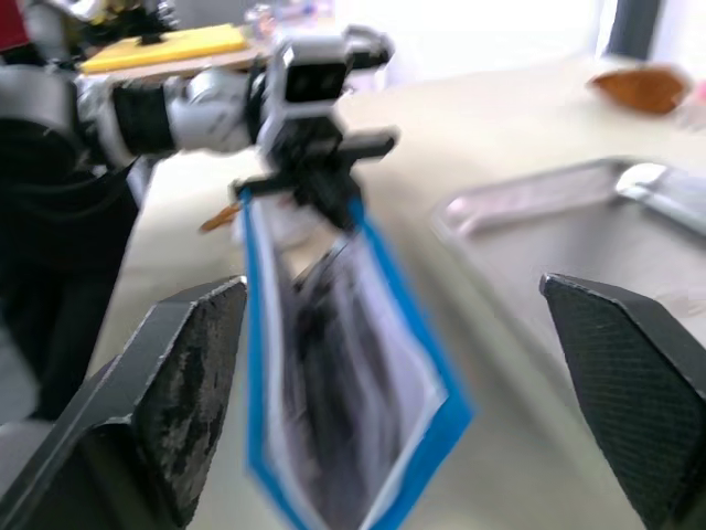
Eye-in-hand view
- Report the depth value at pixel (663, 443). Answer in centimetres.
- 6.3 centimetres
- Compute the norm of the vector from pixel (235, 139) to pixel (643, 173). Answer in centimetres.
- 34.4 centimetres
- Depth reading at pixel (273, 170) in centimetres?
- 30.3 centimetres
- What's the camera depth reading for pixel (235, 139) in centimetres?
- 35.3 centimetres
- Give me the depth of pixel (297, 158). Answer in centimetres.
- 28.6 centimetres
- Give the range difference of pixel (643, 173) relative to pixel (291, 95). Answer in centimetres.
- 8.1 centimetres
